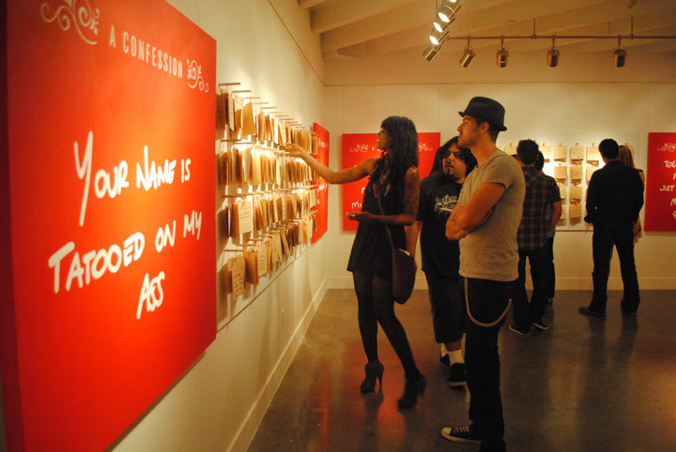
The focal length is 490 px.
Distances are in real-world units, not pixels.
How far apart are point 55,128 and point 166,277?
61 cm

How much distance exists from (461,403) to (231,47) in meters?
2.36

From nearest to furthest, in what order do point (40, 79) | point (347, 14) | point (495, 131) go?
1. point (40, 79)
2. point (495, 131)
3. point (347, 14)

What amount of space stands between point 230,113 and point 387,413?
189 centimetres

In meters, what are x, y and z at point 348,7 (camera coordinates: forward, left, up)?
(4.45, -0.10, 1.98)

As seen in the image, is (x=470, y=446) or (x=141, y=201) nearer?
(x=141, y=201)

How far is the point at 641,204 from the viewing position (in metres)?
5.04

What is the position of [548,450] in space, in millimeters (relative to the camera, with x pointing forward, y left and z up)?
(2457, -1049, -1120)

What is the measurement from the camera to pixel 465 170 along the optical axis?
127 inches

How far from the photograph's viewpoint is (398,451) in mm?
2436

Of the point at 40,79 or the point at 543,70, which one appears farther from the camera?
the point at 543,70

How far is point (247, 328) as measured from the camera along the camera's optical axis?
2.50 meters

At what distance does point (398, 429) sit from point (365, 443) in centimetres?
23

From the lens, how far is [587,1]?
14.9ft

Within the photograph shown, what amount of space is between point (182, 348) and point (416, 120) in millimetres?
5292

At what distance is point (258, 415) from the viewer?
269 centimetres

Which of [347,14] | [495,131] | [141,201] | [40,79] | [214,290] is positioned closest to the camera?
[40,79]

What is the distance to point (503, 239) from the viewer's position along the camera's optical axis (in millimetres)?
2148

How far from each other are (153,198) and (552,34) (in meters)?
5.73

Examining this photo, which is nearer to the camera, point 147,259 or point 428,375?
point 147,259

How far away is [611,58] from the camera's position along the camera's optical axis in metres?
6.24

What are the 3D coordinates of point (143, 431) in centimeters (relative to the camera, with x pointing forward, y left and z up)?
(140, 55, -58)

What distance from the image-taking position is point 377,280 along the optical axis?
2.96 meters
